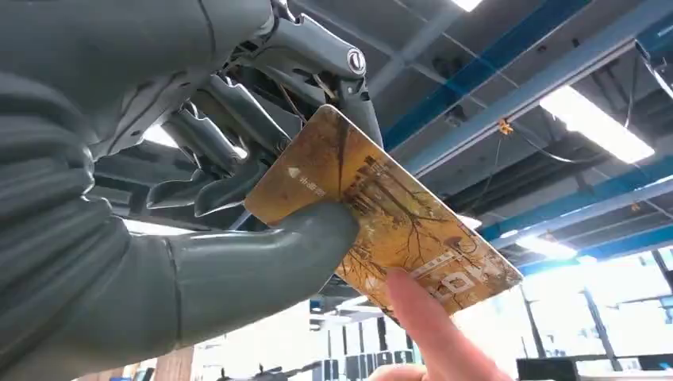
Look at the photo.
Quick sanity check: the point at (451, 77) more than 3 meters out from the camera?
no
Using depth, how far is the point at (378, 94) from the point at (451, 77)?
0.51 meters
Need depth of the point at (448, 102) from the camera.
2.30 meters
Say the depth of the point at (378, 94).
2.47 meters
